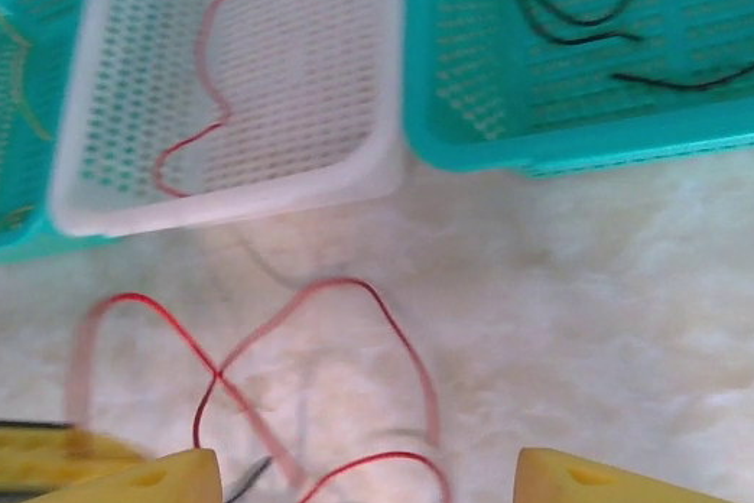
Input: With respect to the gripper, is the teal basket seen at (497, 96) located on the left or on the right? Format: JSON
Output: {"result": "right"}
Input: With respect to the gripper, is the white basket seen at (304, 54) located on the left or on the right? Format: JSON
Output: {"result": "left"}
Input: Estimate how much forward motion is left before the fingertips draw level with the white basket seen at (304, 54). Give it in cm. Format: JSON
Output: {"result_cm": 42.0}
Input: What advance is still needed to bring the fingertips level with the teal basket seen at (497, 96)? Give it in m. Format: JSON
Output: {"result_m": 0.291}
